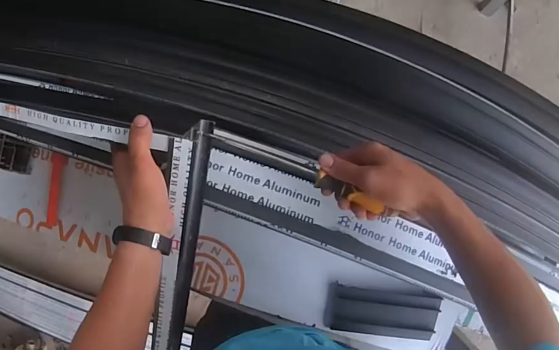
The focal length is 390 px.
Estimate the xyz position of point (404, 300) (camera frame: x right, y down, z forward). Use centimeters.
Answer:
(21.7, 19.5, 60.1)

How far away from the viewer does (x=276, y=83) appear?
22.13 inches

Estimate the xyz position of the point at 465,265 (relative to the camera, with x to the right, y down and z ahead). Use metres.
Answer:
(0.203, 0.086, 0.375)

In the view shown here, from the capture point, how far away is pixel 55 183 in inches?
25.36

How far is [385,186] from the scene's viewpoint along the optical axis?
15.72 inches

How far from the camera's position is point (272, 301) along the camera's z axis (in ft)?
2.14

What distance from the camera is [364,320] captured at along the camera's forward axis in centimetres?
61.2

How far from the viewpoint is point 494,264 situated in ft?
1.11

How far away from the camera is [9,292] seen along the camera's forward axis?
1.34 metres

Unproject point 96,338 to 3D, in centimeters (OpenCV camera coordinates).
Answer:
(-17.9, 16.4, 33.5)

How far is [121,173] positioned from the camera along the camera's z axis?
1.374 feet

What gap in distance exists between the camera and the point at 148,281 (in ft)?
1.31

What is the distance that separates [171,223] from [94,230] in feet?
1.02
